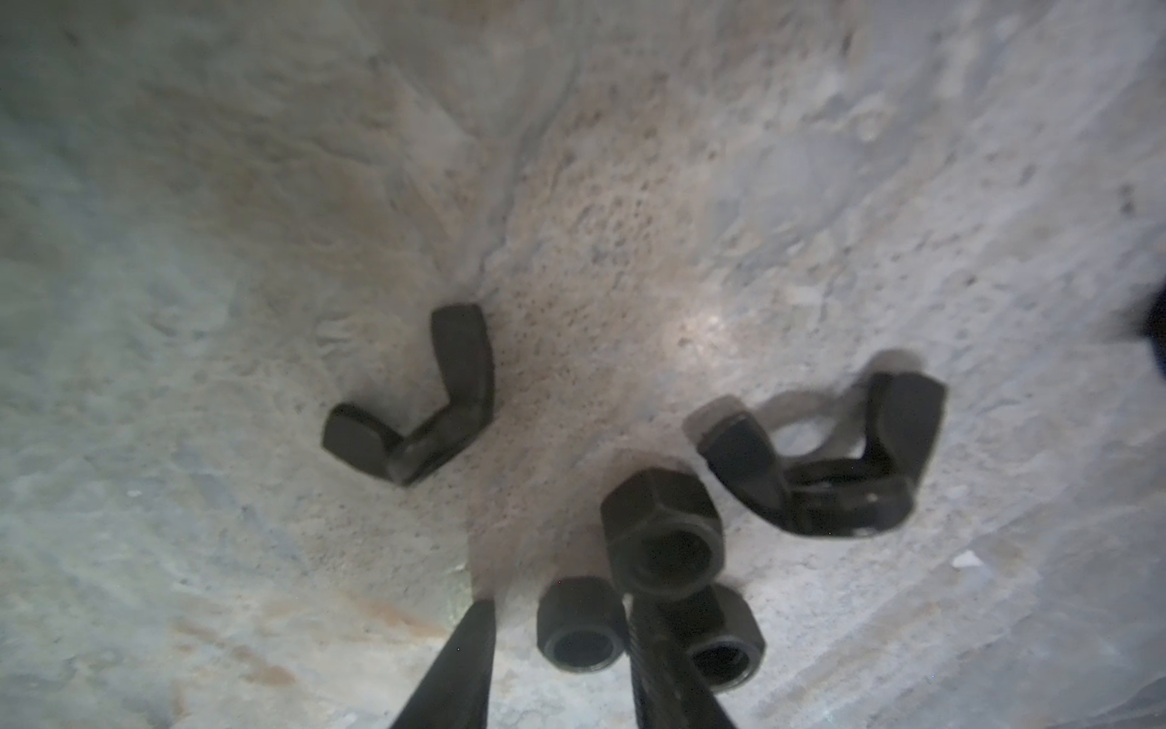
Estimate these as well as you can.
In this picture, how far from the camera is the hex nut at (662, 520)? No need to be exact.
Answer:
3 inches
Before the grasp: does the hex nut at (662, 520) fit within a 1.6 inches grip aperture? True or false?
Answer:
true
